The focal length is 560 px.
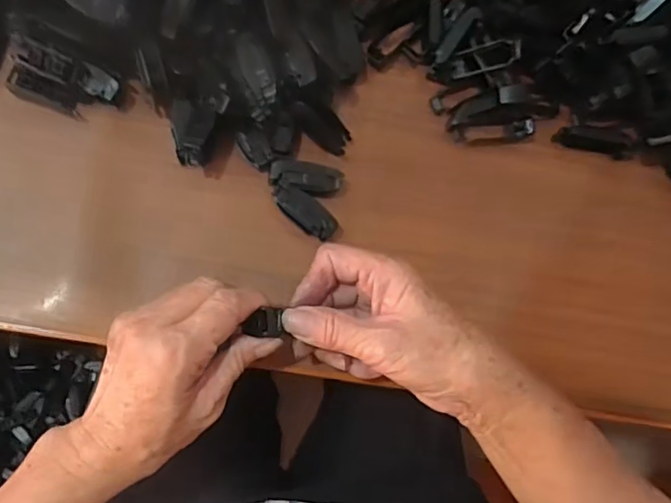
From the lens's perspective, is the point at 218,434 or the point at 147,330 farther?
the point at 218,434

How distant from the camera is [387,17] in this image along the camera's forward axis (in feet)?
1.412

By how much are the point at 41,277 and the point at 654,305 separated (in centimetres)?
46.8

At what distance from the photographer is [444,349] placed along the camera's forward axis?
29.3 centimetres

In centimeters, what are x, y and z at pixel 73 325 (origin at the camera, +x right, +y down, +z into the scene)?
(-16.8, 4.8, 34.0)

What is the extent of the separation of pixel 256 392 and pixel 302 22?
34.4 cm

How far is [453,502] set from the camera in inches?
28.75

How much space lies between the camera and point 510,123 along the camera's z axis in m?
0.431

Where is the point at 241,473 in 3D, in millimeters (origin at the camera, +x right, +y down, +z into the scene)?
(-92, 219, 532)

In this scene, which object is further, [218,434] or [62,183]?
[218,434]

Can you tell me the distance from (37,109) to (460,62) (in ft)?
0.968

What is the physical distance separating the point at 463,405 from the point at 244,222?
0.583 ft

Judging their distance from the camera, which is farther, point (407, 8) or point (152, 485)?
point (152, 485)

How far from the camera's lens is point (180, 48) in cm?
36.1

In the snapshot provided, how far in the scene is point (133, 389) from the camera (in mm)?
270

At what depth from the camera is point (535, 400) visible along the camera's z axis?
29.6cm

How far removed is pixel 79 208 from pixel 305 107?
0.535 feet

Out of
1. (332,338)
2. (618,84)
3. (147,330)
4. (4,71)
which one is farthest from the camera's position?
(618,84)

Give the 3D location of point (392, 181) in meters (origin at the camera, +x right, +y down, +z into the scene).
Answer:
(0.038, -0.047, 0.409)

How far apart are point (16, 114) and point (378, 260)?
0.845 ft

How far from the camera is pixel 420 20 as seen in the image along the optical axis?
1.443ft

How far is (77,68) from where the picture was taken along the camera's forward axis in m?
0.351

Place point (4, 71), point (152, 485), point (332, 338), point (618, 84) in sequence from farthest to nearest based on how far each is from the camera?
1. point (152, 485)
2. point (618, 84)
3. point (4, 71)
4. point (332, 338)
